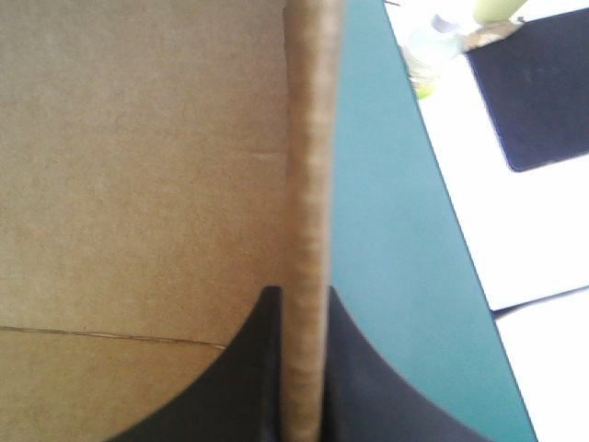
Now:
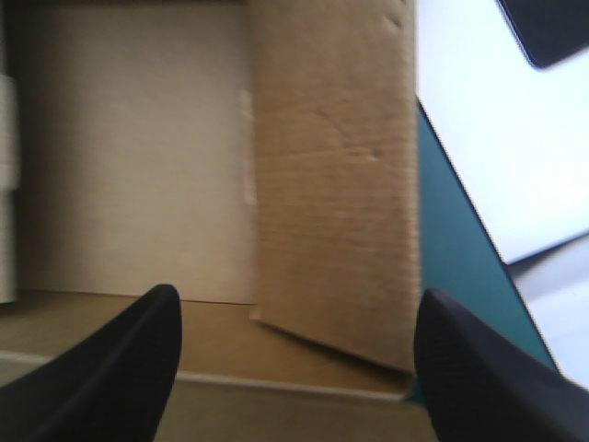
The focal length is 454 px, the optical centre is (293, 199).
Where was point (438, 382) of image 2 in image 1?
on the gripper
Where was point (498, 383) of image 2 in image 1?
on the gripper
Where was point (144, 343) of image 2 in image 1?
on the gripper
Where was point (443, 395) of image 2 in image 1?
on the gripper
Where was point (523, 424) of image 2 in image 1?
on the gripper
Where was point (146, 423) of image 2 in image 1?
on the gripper
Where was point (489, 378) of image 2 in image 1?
on the gripper
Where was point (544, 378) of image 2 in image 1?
on the gripper
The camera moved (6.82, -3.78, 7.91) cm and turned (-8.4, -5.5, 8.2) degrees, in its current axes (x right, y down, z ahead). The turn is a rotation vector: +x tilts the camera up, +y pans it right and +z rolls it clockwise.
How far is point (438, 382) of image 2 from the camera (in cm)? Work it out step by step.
Match in image 1: it moves with the camera, so can't triangulate
Depth by eye ≈ 10.5 cm
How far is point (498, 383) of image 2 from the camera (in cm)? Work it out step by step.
Match in image 1: it moves with the camera, so can't triangulate
Depth by eye ≈ 7.8 cm
